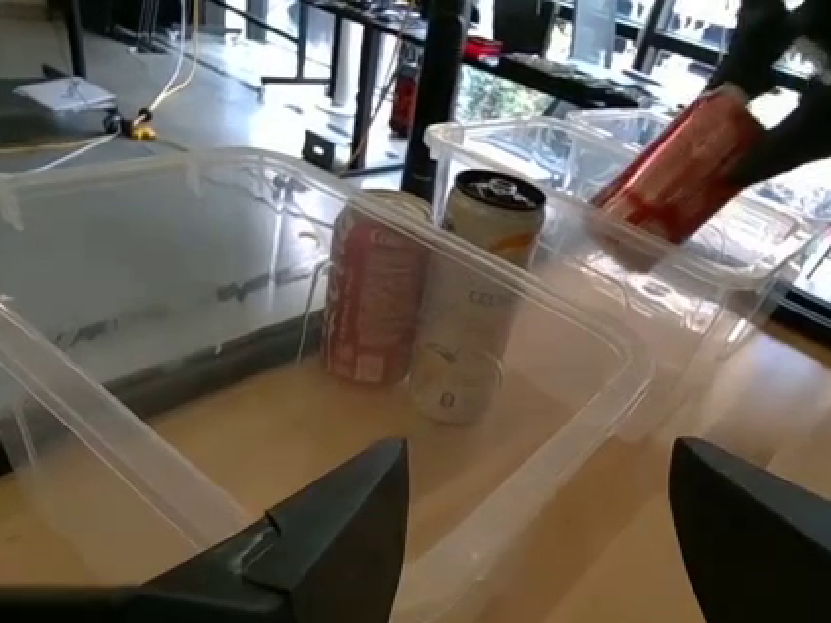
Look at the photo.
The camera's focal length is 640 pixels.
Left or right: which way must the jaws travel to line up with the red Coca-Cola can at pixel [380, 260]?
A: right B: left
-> B
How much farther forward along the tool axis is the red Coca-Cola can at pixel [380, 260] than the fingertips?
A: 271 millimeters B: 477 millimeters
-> A
